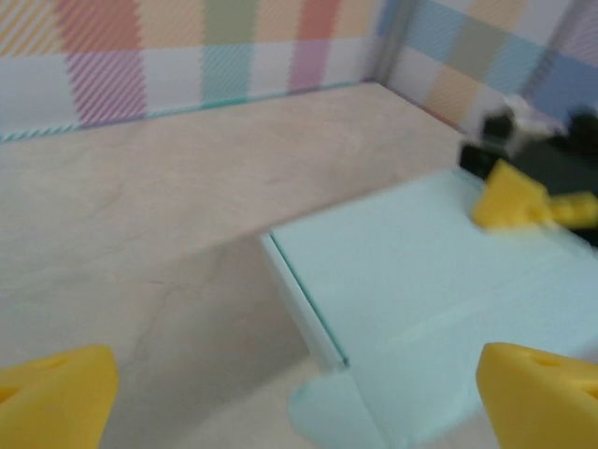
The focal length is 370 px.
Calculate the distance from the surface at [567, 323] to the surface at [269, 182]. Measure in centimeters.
around 33.2 cm
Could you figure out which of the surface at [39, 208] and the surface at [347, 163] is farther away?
the surface at [347, 163]
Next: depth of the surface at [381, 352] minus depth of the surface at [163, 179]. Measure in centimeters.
around -24.7 cm
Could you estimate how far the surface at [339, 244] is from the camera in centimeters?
around 21.7 cm
